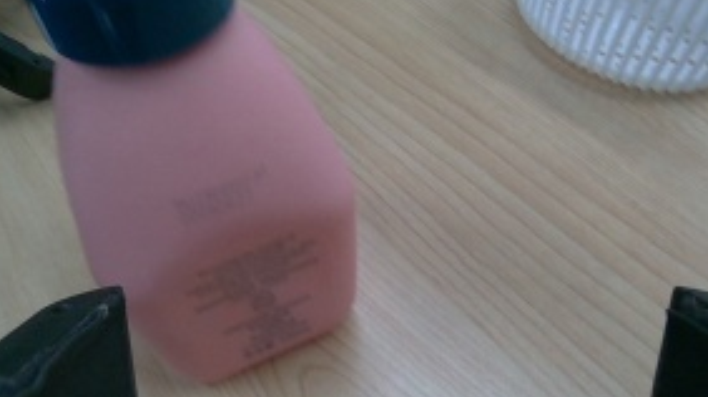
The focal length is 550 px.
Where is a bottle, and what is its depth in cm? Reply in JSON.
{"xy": [209, 182], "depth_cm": 11.5}
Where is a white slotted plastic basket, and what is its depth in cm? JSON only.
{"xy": [671, 31], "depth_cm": 22.2}
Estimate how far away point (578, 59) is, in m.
0.254
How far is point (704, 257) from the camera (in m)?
0.203
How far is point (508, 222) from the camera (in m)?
0.215
